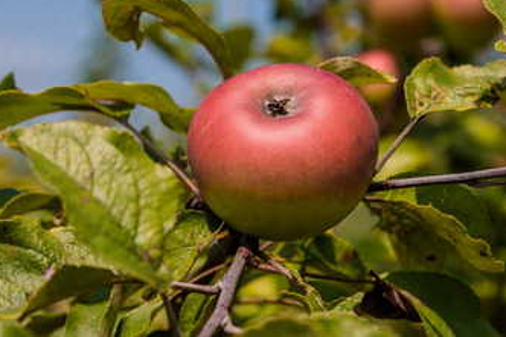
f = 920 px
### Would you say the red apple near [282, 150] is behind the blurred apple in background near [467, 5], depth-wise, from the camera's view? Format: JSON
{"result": false}

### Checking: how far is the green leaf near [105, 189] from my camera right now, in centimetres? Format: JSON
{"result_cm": 29.1}

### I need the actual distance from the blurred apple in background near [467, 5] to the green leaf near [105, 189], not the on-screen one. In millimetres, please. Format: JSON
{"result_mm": 473}

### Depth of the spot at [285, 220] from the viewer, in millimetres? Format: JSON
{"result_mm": 325}

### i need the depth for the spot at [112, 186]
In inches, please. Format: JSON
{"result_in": 11.5}

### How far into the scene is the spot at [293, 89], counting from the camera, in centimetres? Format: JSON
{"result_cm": 34.8}

